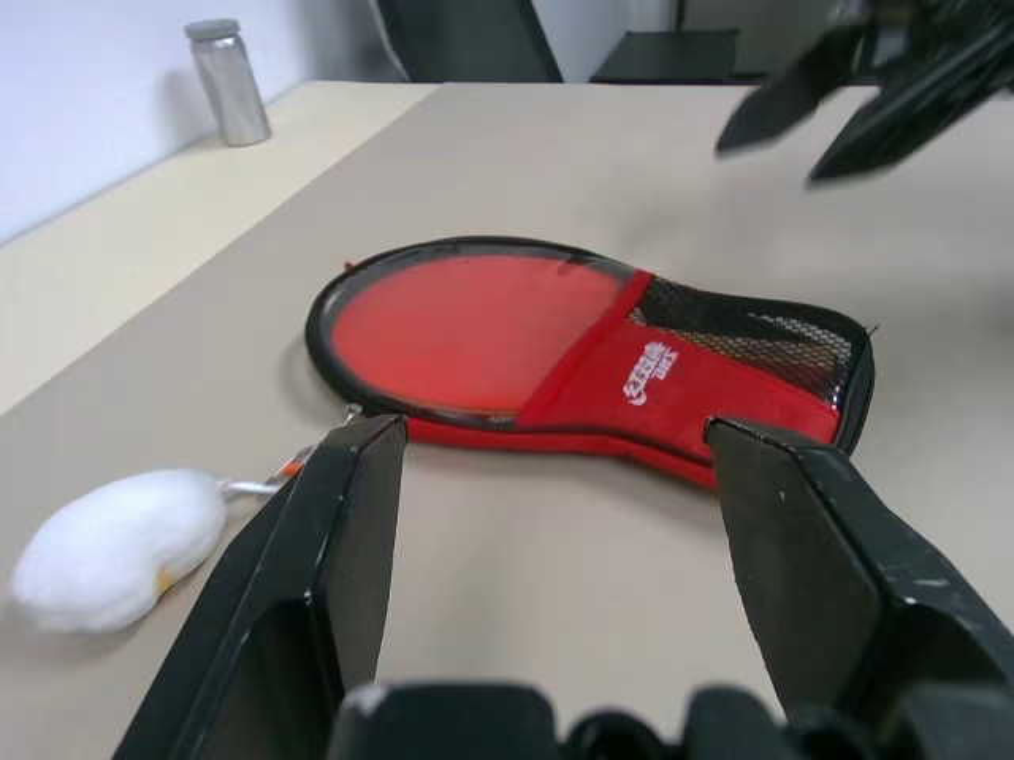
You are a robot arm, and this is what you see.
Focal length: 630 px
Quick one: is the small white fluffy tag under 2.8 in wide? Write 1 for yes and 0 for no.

1

